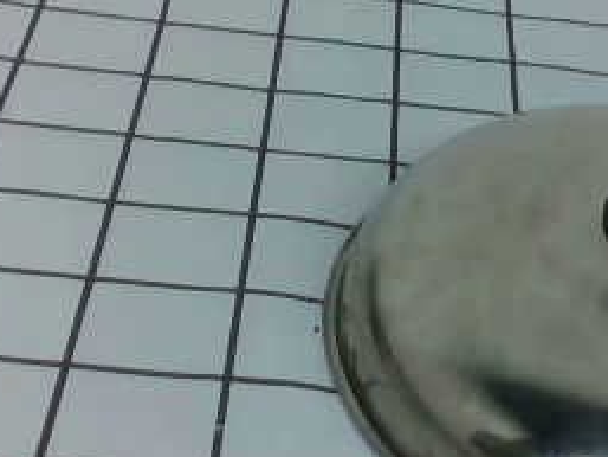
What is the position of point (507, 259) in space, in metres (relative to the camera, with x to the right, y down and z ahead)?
(0.059, 0.009, 0.414)

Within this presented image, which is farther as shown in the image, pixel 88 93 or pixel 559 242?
pixel 88 93

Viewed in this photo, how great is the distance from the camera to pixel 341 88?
551 mm

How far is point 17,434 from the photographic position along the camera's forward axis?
39.8 centimetres

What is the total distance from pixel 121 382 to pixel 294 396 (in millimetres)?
50

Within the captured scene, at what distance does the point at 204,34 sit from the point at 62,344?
0.184 metres

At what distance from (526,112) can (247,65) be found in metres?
0.117

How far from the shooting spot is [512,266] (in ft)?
1.348

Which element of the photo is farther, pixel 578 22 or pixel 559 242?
pixel 578 22

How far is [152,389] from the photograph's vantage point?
417 mm

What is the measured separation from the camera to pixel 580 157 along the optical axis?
1.490ft

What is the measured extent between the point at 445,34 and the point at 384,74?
0.146ft

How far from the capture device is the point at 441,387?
15.39 inches

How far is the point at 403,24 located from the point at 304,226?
0.474ft

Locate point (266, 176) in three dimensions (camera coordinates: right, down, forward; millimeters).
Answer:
(-13, -18, 503)

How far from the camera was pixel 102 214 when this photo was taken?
0.477 metres

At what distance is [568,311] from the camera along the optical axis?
396 mm

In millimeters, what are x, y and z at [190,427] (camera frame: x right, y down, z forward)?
(-32, 56, 407)

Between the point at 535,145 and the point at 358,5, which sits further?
the point at 358,5

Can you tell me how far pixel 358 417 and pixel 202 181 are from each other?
4.77 inches

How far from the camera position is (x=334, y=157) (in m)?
0.516
